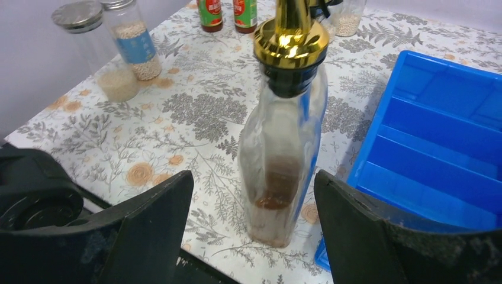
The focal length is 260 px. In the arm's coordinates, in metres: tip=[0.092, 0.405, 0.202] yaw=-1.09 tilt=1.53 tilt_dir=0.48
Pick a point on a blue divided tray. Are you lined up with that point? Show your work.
Blue divided tray: pixel (427, 167)
Spot straight below the gripper: (260, 259)
Offset right in the image ≈ 0.214 m
Offset up in the image ≈ 0.095 m
Image right, in the arm's axes = (cos(yaw), sin(yaw)) = (cos(-1.09), sin(-1.09)) = (0.462, -0.887)
Image up, in the arm's axes = (-sin(yaw), cos(yaw)) = (0.887, 0.462)
Move = offset right × image right + offset up × image up = 0.214 × (0.462, -0.887) + 0.095 × (0.887, 0.462) = (0.183, -0.146) m
Goal = tip + move = (0.092, 0.405) + (0.183, -0.146) = (0.275, 0.259) m
Distance to move = √(0.183² + (-0.146)²) = 0.234 m
Lined up (within 0.02 m)? 0.234 ≥ 0.02, so no
